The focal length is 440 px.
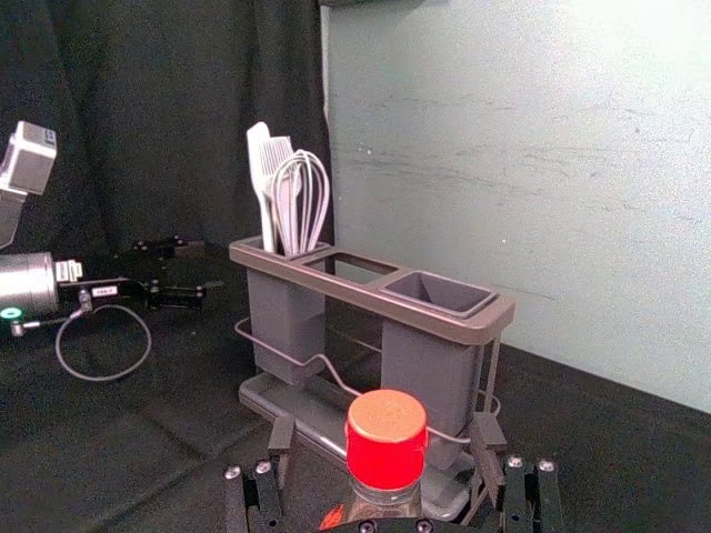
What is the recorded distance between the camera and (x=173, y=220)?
2.999 ft

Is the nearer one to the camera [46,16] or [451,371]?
[451,371]

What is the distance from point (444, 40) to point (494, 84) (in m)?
0.128

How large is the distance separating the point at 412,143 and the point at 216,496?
0.732 metres

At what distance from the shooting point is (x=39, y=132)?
13.11 inches

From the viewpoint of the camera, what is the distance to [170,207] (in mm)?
900

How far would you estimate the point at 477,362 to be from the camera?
0.940 feet

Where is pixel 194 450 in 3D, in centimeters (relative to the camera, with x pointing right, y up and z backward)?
(-13.7, -15.7, -37.4)

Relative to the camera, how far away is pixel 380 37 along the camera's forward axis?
864 millimetres

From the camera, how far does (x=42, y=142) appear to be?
32.8cm

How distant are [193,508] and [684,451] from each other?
0.410 meters

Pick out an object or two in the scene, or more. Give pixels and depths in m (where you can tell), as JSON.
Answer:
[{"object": "brush", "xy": [279, 151], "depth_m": 0.364}, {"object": "spatula", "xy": [258, 167], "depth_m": 0.374}, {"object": "dark tabletop", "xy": [123, 445], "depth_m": 0.378}, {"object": "black curtain", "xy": [146, 100], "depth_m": 0.807}, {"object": "soy sauce bottle", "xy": [388, 445], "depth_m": 0.145}, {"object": "whisk", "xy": [301, 212]}]

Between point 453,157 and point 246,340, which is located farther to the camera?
point 453,157

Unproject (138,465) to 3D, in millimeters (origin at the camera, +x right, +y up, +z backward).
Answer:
(-179, -164, -358)

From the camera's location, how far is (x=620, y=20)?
0.616 meters

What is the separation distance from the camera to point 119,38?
74.9cm

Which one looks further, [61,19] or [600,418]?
[61,19]

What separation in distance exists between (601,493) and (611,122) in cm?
54.5
